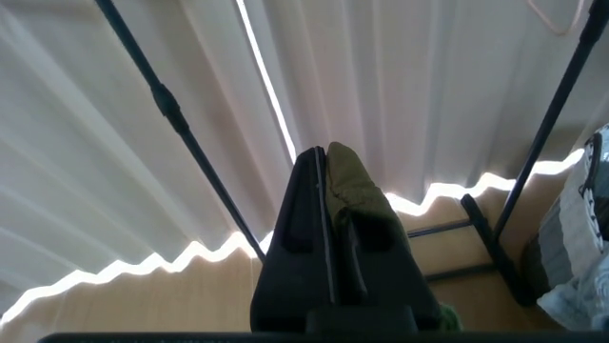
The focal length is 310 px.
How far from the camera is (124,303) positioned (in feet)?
3.959

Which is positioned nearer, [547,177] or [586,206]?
[586,206]

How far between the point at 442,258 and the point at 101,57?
111.4 centimetres

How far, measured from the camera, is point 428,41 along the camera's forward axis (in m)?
0.699

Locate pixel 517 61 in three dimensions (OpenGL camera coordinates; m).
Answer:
(0.546, 0.268, -0.776)

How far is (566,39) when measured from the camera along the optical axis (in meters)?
0.751

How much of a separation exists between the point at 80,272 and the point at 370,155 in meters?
1.300

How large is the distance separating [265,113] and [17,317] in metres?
1.389

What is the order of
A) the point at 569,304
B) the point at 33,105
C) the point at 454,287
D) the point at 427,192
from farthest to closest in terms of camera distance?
the point at 427,192, the point at 454,287, the point at 33,105, the point at 569,304

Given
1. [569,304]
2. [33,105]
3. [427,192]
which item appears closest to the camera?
[569,304]

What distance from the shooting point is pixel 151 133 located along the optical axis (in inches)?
31.52

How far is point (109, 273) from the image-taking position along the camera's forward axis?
4.269 ft

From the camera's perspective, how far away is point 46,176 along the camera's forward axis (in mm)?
873

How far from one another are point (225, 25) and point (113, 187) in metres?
0.629

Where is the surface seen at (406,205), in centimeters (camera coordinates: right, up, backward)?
(39.9, -13.5, -115.9)

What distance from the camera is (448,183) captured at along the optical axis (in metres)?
1.132

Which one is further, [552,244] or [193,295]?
[193,295]

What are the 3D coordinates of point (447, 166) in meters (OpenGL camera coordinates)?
(0.505, 0.009, -1.061)

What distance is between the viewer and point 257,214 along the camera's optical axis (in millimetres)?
1116

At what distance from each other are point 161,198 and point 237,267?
40.2 centimetres

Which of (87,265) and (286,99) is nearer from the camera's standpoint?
(286,99)

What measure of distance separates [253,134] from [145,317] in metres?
0.837

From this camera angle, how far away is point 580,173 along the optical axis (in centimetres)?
66.4
